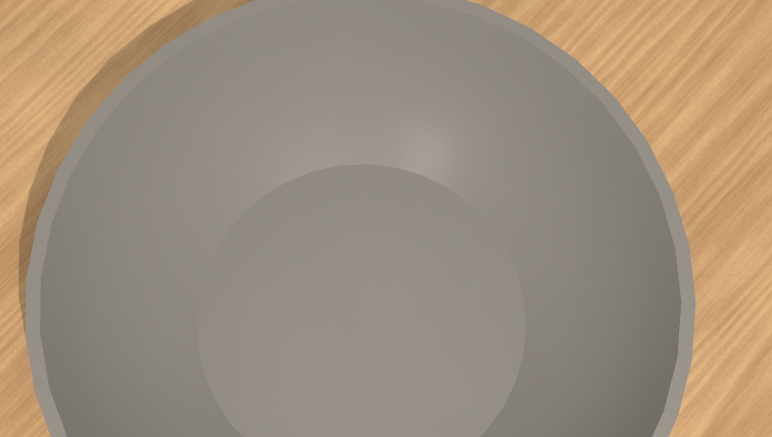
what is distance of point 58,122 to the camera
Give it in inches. 13.5
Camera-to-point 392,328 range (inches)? 12.9
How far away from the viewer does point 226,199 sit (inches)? 13.1
